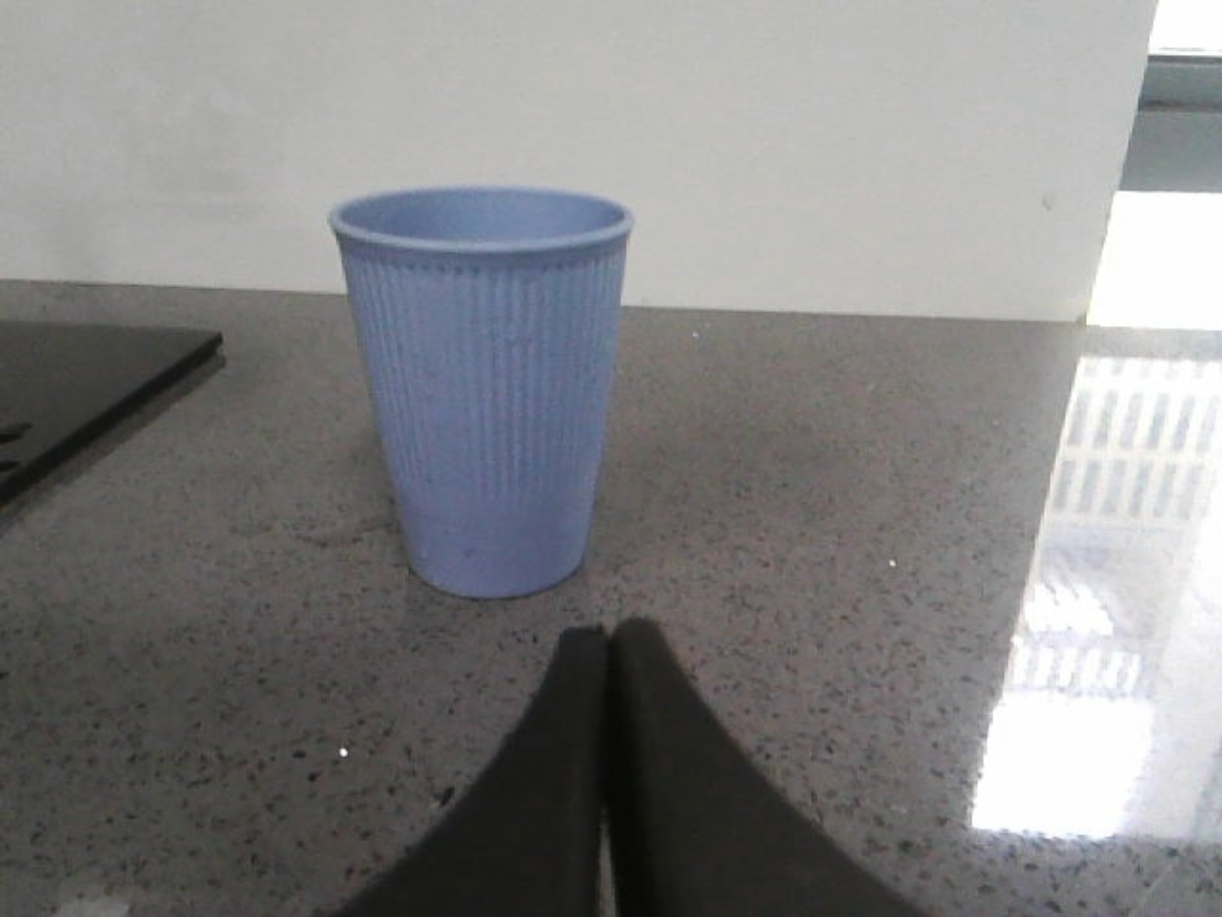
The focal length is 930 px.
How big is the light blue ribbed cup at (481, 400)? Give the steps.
Actual span ≈ 12.6 cm
Endpoints: (481, 188), (481, 597)
Apparent span = 597 - 188 = 409 px
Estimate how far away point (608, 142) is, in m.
0.524
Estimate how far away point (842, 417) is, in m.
0.414
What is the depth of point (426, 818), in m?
0.202
